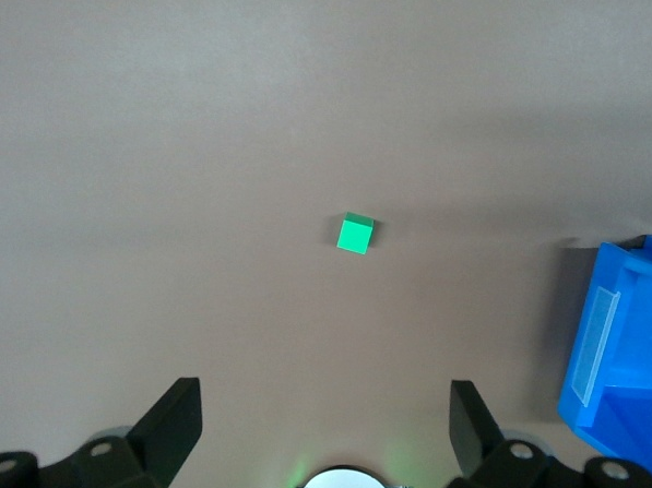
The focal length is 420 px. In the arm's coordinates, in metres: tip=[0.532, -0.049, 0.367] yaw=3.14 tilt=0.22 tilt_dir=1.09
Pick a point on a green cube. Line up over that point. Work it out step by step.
Green cube: pixel (355, 234)
Where the gripper would land: (374, 212)
Error right in the image ~ -0.022 m
Error up in the image ~ -0.019 m
Image right, in the arm's axes = (cos(yaw), sin(yaw)) = (cos(3.14), sin(3.14)) = (-1.000, 0.002)
Image up, in the arm's axes = (-sin(yaw), cos(yaw)) = (-0.002, -1.000)
Move = error right * image right + error up * image up = -0.022 * (-1.000, 0.002) + (-0.019) * (-0.002, -1.000) = (0.022, 0.019) m
Goal = tip + move = (0.532, -0.049) + (0.022, 0.019) = (0.554, -0.030) m
Length of the move = sqrt(0.022**2 + 0.019**2) = 0.029 m
Lined up before the move (within 0.02 m)? 0.029 >= 0.02, so no
